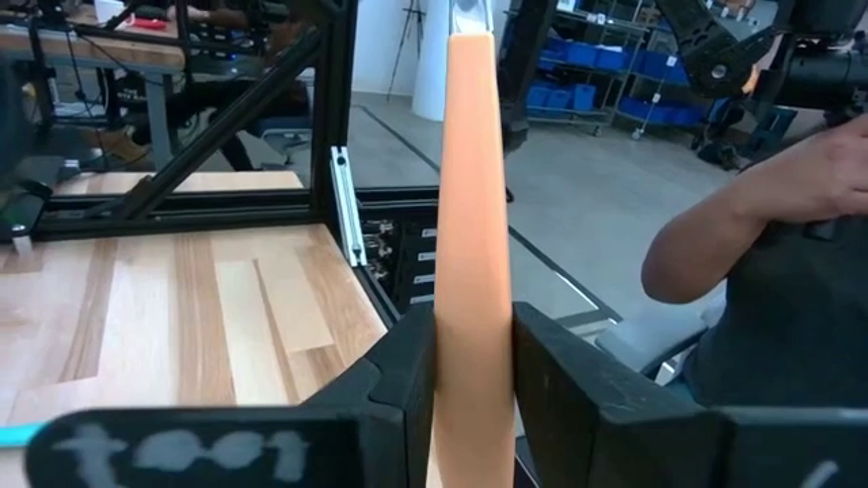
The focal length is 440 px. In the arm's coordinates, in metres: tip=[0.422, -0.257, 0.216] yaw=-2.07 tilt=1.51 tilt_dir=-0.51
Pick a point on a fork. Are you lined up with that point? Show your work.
Fork: pixel (474, 204)
Going straight down, the gripper lands at: (477, 326)
Error right in the image ≈ -0.007 m
Error up in the image ≈ 0.010 m
Image right, in the arm's axes = (cos(yaw), sin(yaw)) = (cos(-2.07), sin(-2.07)) = (-0.479, -0.878)
Image up, in the arm's axes = (-sin(yaw), cos(yaw)) = (0.878, -0.479)
Move = error right × image right + error up × image up = -0.007 × (-0.479, -0.878) + 0.010 × (0.878, -0.479) = (0.012, 0.001) m
Goal = tip + move = (0.422, -0.257) + (0.012, 0.001) = (0.434, -0.256) m
Length of the move = √(0.012² + 0.001²) = 0.012 m
Lined up (within 0.02 m)? 0.012 < 0.02, so yes
